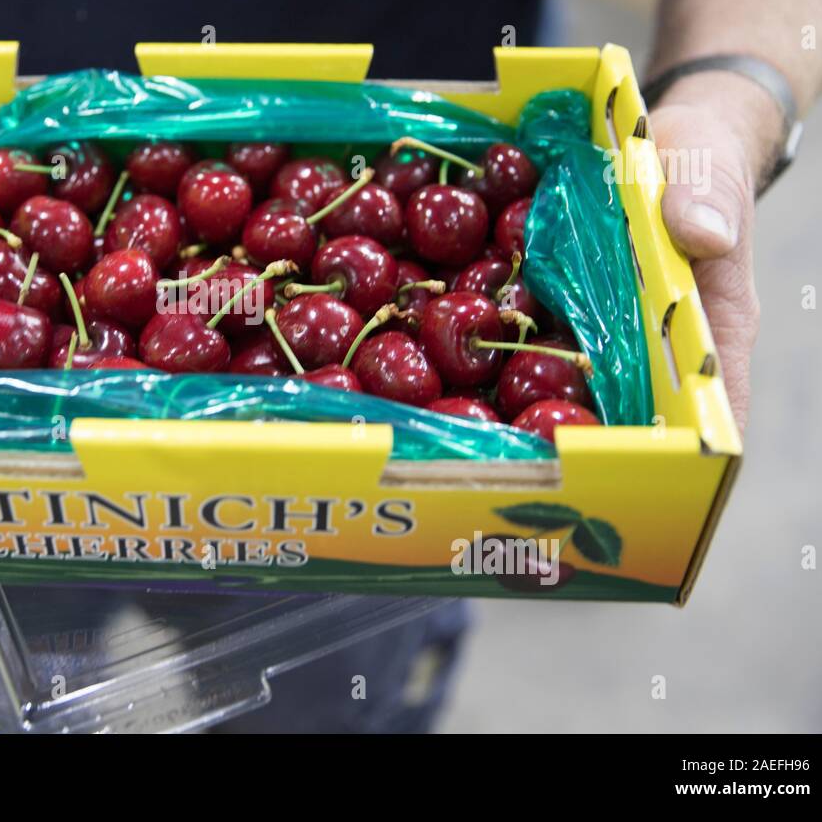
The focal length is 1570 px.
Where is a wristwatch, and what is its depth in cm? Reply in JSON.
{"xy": [756, 77], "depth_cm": 58.9}
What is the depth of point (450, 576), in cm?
47.3
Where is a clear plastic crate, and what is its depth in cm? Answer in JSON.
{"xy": [132, 651], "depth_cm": 51.0}
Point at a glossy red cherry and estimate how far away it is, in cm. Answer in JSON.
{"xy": [353, 273], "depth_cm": 53.7}
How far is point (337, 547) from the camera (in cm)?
46.9
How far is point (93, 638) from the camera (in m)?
0.512
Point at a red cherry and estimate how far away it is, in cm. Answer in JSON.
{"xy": [396, 369], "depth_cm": 50.6}
